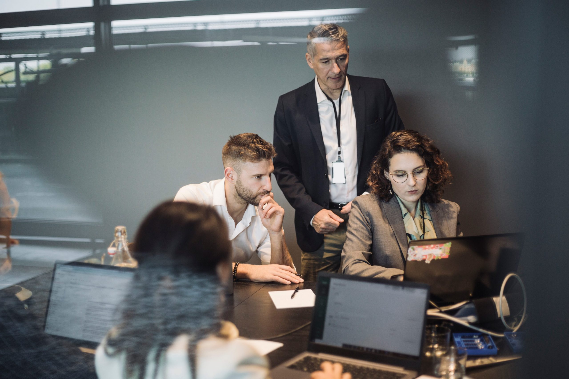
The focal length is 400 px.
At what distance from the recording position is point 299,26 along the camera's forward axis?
1103mm

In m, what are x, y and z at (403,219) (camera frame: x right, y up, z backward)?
(0.46, -0.11, -1.53)

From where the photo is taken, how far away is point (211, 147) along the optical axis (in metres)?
1.11

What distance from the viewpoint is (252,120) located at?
1.51 metres

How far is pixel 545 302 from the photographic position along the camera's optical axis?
1.45ft

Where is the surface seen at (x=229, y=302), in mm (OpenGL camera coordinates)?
(-169, -345, -1207)

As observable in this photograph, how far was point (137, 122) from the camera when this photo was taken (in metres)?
0.87

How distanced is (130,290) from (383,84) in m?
1.38

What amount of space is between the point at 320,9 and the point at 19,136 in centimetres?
71

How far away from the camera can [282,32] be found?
1.05 meters

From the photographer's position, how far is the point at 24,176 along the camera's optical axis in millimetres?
817

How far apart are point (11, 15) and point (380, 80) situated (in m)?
1.29

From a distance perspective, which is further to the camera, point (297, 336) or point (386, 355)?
point (297, 336)

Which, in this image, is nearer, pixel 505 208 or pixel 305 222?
pixel 505 208

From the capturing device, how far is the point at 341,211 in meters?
1.69

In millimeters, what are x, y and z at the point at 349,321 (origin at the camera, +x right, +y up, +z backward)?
(135, -274, -817)

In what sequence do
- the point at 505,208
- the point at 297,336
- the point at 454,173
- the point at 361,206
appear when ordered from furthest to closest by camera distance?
the point at 361,206
the point at 454,173
the point at 297,336
the point at 505,208

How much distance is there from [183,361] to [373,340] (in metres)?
0.37

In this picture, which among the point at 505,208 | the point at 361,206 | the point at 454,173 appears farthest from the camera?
the point at 361,206

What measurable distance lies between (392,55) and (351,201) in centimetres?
66

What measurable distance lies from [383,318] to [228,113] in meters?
0.74

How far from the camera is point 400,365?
0.78 metres
